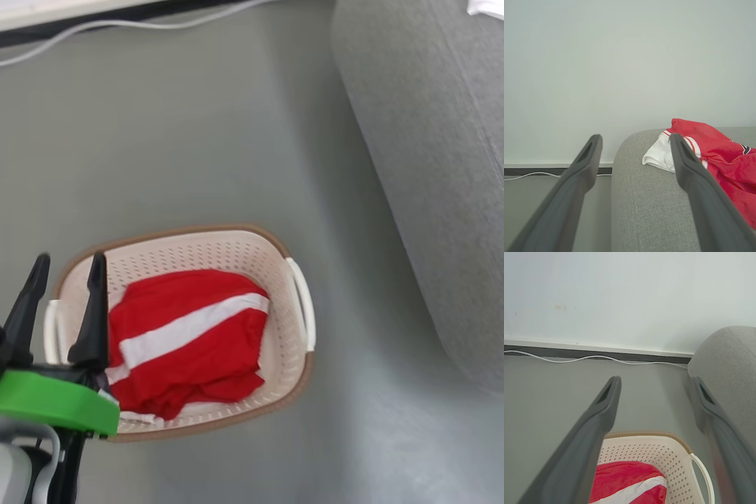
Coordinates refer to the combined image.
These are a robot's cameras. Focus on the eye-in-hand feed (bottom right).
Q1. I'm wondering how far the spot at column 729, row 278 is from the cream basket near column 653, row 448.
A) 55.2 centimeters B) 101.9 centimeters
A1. A) 55.2 centimeters

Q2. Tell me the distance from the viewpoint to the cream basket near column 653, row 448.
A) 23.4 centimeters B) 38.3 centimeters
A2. B) 38.3 centimeters

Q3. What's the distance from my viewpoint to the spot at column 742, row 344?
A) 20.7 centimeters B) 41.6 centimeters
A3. B) 41.6 centimeters

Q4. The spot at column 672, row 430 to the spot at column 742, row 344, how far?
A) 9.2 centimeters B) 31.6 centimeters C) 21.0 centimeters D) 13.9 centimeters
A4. B) 31.6 centimeters

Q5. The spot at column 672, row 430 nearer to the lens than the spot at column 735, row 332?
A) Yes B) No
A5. B) No

